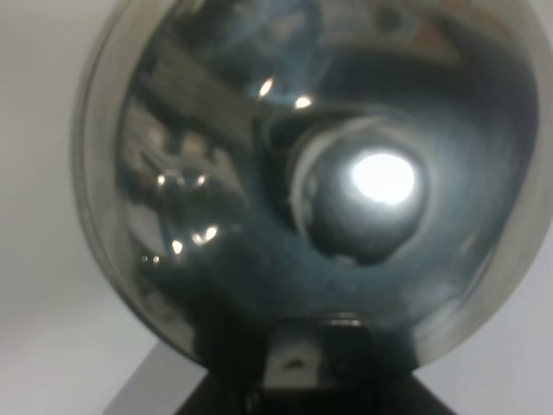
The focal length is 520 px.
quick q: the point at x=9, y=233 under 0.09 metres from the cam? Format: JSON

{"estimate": false}

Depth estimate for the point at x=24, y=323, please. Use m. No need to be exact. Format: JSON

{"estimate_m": 0.23}

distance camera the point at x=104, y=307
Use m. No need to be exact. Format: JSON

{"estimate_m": 0.26}

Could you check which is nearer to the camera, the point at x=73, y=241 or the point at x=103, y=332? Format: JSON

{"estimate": "point at x=73, y=241"}

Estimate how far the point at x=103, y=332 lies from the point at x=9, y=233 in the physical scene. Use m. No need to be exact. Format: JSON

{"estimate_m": 0.10}

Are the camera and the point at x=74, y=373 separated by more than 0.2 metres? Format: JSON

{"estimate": true}

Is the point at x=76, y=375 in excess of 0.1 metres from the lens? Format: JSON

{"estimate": true}

